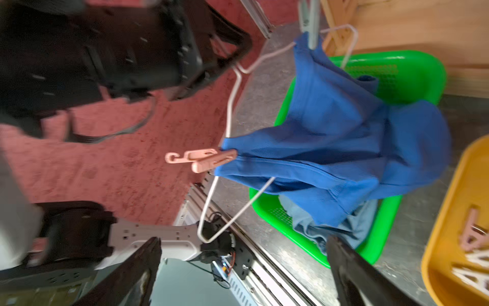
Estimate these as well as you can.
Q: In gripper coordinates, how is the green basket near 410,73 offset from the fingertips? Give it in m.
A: 0.303 right, 0.064 up and 0.274 forward
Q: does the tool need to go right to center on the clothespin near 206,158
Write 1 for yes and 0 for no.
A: 0
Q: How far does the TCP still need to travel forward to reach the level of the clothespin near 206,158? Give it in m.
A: 0.105
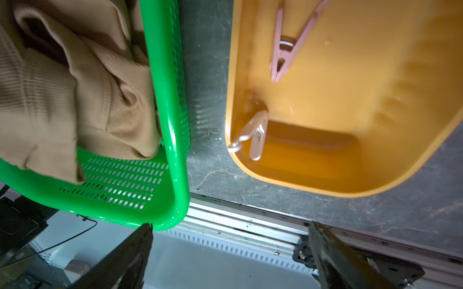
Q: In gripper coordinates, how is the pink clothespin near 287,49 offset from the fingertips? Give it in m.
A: 0.055 right, 0.092 up and 0.116 forward
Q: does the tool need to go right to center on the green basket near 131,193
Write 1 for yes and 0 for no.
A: 0
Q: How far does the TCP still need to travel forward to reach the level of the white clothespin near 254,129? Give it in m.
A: 0.090
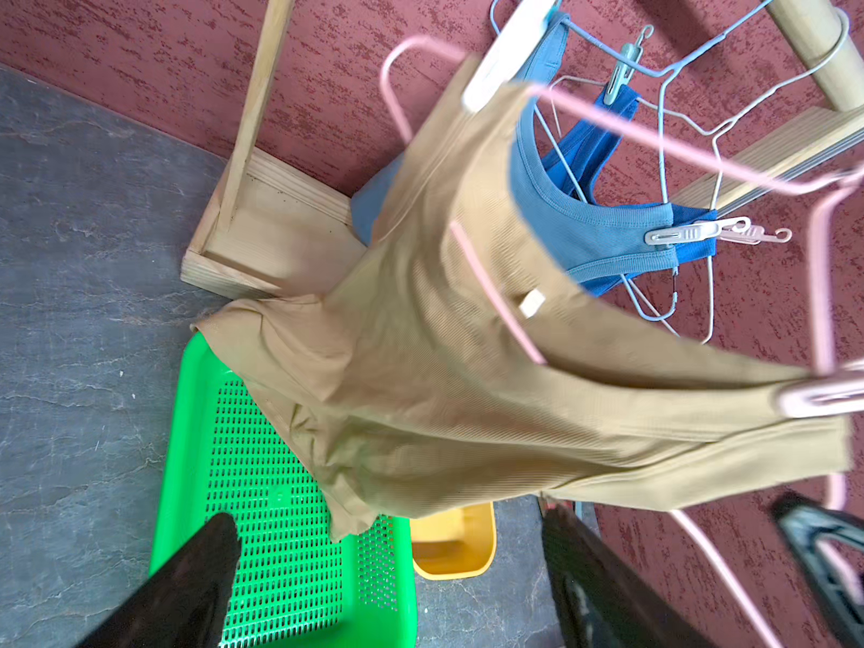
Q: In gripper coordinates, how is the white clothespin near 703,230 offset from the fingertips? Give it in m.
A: 0.292 right, 0.005 up and 0.277 forward
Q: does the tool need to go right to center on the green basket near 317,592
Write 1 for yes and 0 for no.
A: 0
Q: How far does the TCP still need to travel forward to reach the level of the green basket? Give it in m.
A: 0.194
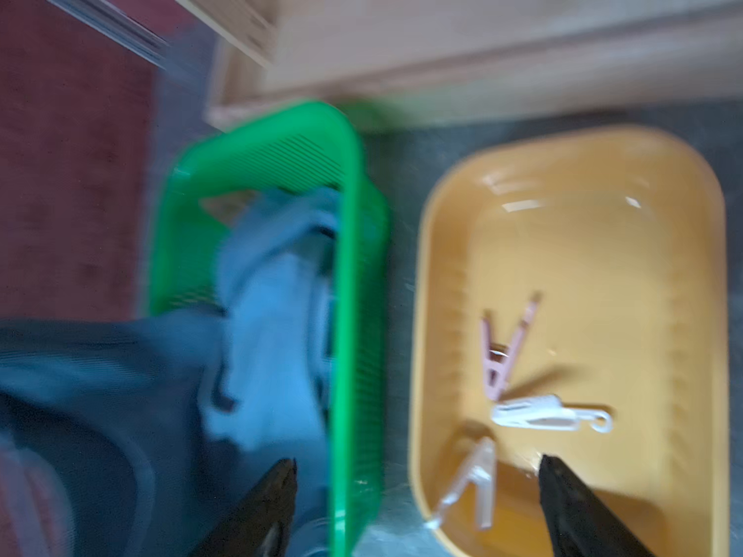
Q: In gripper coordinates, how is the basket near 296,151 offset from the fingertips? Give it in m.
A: 0.110 left, 0.058 up and 0.261 forward
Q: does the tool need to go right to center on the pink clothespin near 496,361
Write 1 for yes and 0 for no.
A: 1
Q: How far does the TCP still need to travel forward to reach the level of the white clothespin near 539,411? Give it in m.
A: 0.115
